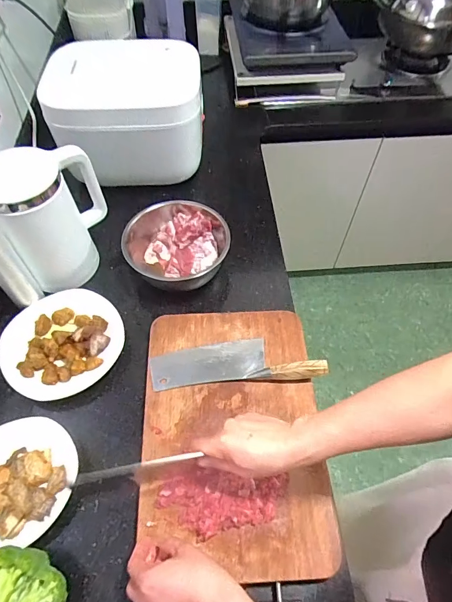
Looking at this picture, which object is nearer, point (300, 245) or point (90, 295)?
point (90, 295)

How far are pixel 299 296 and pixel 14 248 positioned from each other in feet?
3.940

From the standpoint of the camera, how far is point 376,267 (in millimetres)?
1667

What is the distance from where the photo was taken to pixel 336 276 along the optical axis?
1.669m

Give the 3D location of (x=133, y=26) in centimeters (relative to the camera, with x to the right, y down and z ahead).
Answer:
(-26.7, -78.8, 111.2)

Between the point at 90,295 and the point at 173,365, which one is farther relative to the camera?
the point at 90,295

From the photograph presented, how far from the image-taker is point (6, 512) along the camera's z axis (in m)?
0.519

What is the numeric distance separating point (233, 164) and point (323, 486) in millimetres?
778

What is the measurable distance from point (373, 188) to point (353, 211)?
11.2 cm

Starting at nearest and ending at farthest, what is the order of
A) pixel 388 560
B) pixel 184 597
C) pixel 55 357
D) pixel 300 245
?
pixel 184 597 < pixel 388 560 < pixel 55 357 < pixel 300 245

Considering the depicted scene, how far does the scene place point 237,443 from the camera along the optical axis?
18.03 inches

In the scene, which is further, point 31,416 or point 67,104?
point 67,104

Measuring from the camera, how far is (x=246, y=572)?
488 millimetres

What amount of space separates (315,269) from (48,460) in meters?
1.306

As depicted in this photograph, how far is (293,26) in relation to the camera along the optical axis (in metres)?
1.014

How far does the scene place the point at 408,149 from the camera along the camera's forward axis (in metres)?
1.169

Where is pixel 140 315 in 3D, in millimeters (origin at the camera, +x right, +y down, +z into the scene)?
(-158, 26, 714)

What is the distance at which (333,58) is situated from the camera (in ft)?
3.177

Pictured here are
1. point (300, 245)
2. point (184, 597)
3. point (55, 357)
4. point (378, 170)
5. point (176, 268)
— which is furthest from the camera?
point (300, 245)

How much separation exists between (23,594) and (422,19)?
4.755 ft

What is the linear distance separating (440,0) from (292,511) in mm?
1227

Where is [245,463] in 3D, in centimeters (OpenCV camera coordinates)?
(2.2, 18.9, 44.9)

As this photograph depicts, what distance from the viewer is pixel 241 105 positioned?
1.072 m
